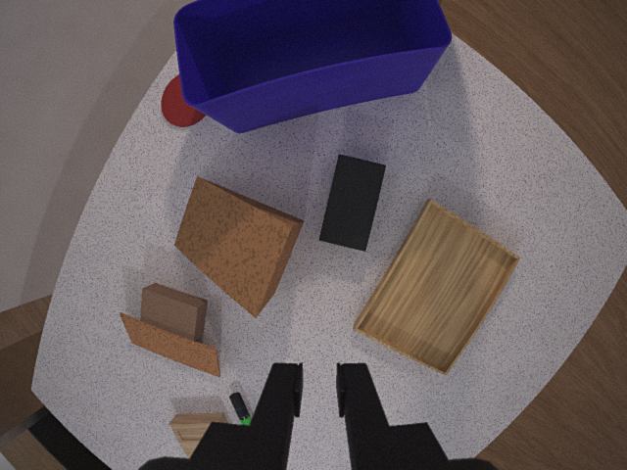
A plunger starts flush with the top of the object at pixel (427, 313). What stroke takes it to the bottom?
1.5 centimetres
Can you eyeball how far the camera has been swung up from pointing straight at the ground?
8 degrees
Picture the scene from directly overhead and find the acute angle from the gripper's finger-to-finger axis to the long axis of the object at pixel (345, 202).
77 degrees
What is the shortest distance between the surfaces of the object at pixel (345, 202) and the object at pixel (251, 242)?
2.5 centimetres
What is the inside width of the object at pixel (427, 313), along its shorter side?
14.5 centimetres
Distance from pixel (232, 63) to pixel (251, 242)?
25.5 centimetres
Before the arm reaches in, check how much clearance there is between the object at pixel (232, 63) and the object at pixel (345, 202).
6.3 centimetres
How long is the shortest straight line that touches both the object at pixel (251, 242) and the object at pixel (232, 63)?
7.3 centimetres
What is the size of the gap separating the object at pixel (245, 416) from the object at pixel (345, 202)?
26.6 centimetres
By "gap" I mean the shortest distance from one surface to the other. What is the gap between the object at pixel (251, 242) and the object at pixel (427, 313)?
11.2 centimetres
